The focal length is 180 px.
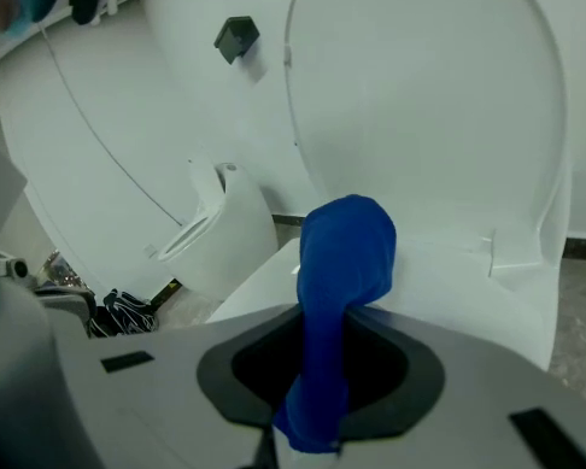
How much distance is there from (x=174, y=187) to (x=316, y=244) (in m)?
1.629

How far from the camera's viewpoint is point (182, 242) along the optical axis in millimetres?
785

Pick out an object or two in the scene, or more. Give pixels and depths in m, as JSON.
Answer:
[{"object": "blue cloth", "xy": [338, 303], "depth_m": 0.098}]

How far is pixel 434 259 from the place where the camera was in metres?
0.147

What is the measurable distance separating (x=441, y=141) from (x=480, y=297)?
0.508 feet

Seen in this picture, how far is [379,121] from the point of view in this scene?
0.176 m

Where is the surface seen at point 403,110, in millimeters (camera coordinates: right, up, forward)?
(117, 135, 147)

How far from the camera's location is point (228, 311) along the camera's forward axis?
0.259m

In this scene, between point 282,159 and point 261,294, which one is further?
point 282,159

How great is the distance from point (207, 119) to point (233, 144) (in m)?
0.325

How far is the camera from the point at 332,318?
3.83 inches

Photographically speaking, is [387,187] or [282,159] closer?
[387,187]

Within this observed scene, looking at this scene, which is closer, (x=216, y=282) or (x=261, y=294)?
(x=261, y=294)

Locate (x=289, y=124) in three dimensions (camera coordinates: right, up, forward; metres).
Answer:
(-0.025, 0.464, 0.695)

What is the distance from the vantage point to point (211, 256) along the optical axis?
83.7 centimetres

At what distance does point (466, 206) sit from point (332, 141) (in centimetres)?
20.1

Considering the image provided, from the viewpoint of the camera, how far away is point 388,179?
0.680ft

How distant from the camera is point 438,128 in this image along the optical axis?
12.9 centimetres
